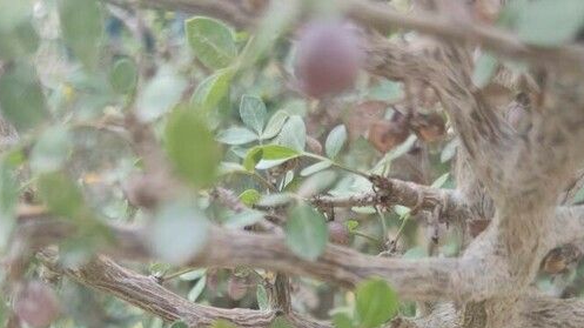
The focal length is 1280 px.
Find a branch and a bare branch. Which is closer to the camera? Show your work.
Branch: at (273, 260), depth ≈ 23.4 cm
Bare branch: at (200, 314), depth ≈ 31.5 cm
Depths: 23.4 < 31.5
Closer to the camera: branch
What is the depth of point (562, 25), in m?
0.21
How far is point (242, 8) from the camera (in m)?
0.22
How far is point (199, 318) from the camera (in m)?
0.31
